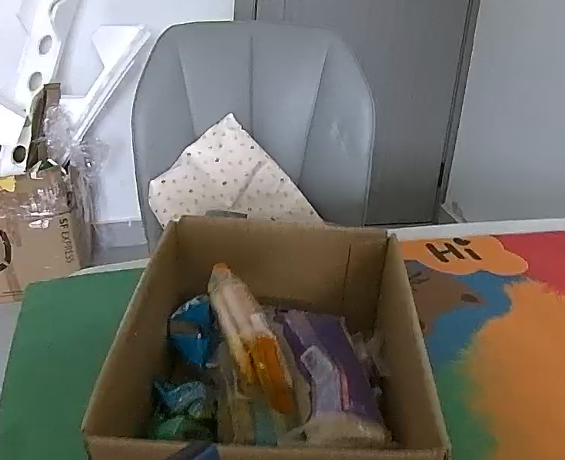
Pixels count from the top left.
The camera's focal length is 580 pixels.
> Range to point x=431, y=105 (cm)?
211.7
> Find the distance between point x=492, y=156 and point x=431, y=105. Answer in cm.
34.2
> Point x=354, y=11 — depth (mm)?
1911
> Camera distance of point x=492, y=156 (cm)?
191.4
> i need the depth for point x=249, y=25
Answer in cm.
114.9
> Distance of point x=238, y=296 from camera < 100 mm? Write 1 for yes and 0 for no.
0
